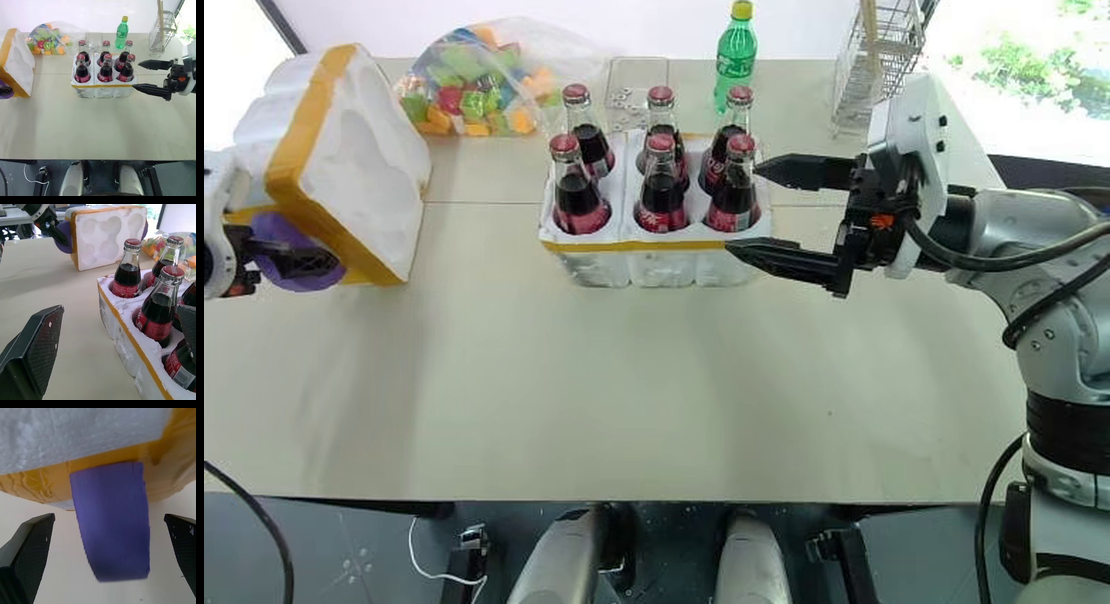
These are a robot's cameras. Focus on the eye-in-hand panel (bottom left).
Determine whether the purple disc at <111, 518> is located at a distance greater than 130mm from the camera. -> No
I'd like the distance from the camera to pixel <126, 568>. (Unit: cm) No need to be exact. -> 8cm
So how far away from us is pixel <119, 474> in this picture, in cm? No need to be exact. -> 7cm
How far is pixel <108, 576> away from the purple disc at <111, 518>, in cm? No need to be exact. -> 3cm
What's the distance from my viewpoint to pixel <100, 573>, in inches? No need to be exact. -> 3in
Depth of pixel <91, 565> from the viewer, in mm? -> 78mm
